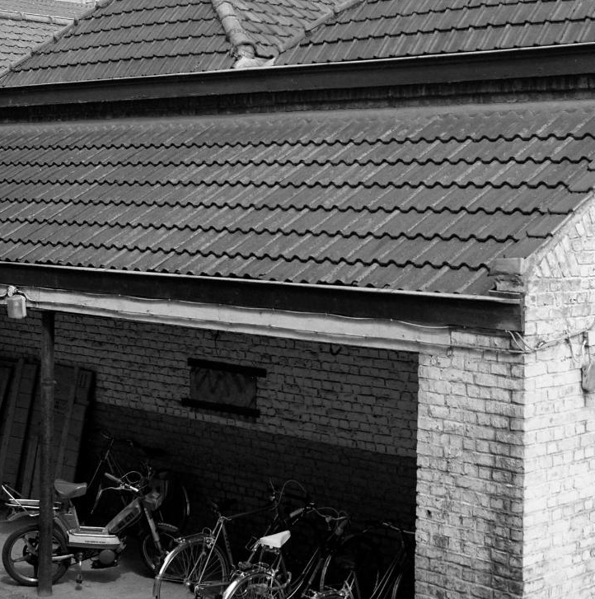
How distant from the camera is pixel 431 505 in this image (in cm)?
742

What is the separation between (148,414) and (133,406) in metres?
0.22

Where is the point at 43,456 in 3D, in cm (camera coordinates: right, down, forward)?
(-205, 125, 1063)

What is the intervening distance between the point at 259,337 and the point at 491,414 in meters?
3.71

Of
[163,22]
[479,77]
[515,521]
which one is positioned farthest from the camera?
[163,22]

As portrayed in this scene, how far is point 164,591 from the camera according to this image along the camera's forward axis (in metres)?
10.6

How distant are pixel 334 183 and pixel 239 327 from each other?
4.49 feet

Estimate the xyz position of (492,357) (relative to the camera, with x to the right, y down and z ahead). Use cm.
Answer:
(107, 31, 703)

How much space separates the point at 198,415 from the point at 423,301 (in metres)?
4.72

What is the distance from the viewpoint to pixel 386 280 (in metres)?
7.60

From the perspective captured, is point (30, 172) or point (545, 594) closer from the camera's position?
point (545, 594)

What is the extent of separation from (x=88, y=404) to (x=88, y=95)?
3039mm

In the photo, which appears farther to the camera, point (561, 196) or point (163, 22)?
point (163, 22)

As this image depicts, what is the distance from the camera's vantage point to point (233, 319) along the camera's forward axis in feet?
28.2

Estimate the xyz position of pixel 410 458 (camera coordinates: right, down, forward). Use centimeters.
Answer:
(88, 121, 996)

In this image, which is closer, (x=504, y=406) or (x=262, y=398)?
(x=504, y=406)

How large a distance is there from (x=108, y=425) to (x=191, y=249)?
12.2 feet

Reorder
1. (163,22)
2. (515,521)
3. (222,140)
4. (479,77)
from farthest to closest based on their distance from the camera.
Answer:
(163,22)
(222,140)
(479,77)
(515,521)

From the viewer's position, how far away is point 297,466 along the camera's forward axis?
10.7m

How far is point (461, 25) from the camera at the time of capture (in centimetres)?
982

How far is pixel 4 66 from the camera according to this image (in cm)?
1628

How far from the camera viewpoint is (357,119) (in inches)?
394

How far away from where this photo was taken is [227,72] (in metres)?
11.0
